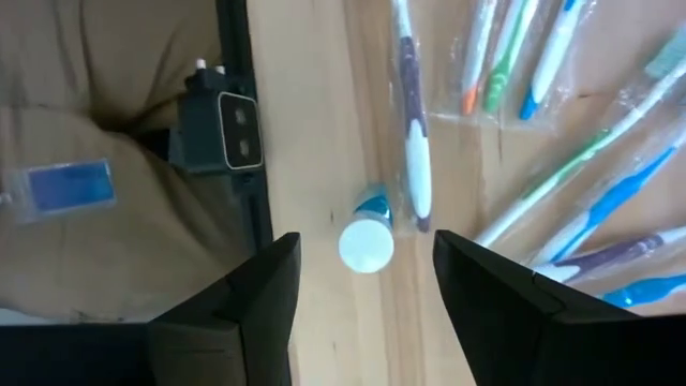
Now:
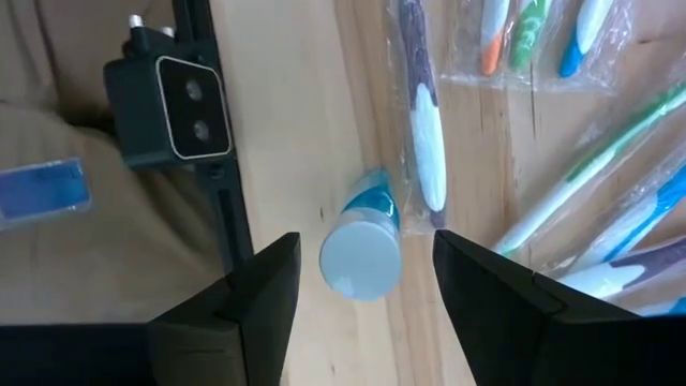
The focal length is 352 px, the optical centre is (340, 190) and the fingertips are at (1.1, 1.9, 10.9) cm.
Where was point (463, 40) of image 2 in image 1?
[448, 87]
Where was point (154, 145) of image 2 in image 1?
[212, 158]
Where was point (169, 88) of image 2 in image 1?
[225, 116]
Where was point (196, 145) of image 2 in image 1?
[240, 159]
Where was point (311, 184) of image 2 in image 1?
[324, 192]
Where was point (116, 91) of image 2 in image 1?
[185, 117]
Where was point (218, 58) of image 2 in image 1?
[254, 89]
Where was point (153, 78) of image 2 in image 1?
[215, 110]
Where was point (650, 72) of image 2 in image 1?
[586, 119]
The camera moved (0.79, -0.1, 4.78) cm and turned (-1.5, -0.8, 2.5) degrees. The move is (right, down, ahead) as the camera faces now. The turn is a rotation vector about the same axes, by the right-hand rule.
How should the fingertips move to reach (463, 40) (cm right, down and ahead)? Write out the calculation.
In image 1: (448, 87)
Lens distortion: small
Without the rotation = (448, 87) rotated by (1.5, 0.8, -2.5) degrees = (449, 72)
Parallax in y = 72 - 40 = 32 px
Pixels from centre = 72 - 190 = -118 px
Depth = (focal length × move down - pixels from centre × move ahead) / parallax = (352 × (-0.1) - (-118) × 4.78) / 32 = (-35.2 - (-564.04)) / 32 = 528.84 / 32 = 16.5 cm
Right of the camera = (x - centre x) × depth / focal length = (463 - 340) × 16.5 / 352 = 5.8 cm
Down from the camera = (y - centre y) × depth / focal length = (40 - 190) × 16.5 / 352 = -7.0 cm
Offset = (right, down, depth) - fingertips = (5.8, -7.0, 16.5) - (1.1, 1.9, 10.9) = (4.7, -8.9, 5.6) cm
Would closing now pinch that exact spot? no
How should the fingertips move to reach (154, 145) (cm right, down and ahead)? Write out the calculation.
In image 1: (212, 158)
Lens distortion: small
Without the rotation = (212, 158) rotated by (1.5, 0.8, -2.5) degrees = (216, 154)
Parallax in x = 216 - 154 = 62 px
Pixels from centre = 216 - 340 = -124 px
Depth = (focal length × move right - pixels from centre × move ahead) / parallax = (352 × 0.79 - (-124) × 4.78) / 62 = (278.08 - (-592.72)) / 62 = 870.8 / 62 = 14.0 cm
Right of the camera = (x - centre x) × depth / focal length = (154 - 340) × 14.0 / 352 = -7.4 cm
Down from the camera = (y - centre y) × depth / focal length = (145 - 190) × 14.0 / 352 = -1.8 cm
Offset = (right, down, depth) - fingertips = (-7.4, -1.8, 14.0) - (1.1, 1.9, 10.9) = (-8.5, -3.7, 3.1) cm
Would closing now pinch that exact spot? no
